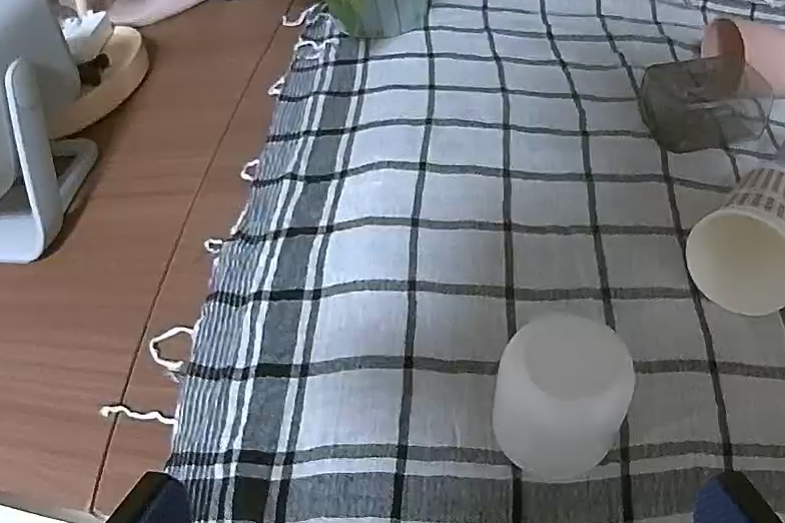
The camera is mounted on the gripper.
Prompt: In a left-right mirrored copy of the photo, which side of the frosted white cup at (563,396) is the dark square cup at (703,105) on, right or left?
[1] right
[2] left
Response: [2]

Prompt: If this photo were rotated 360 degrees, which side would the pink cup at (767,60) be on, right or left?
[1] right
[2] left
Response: [1]

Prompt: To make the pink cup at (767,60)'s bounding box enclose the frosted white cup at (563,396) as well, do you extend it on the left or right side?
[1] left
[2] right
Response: [1]

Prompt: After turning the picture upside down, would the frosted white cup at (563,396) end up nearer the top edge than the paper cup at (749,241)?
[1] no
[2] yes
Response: [2]

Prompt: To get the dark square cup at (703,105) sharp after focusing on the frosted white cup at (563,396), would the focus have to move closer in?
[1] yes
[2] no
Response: [2]

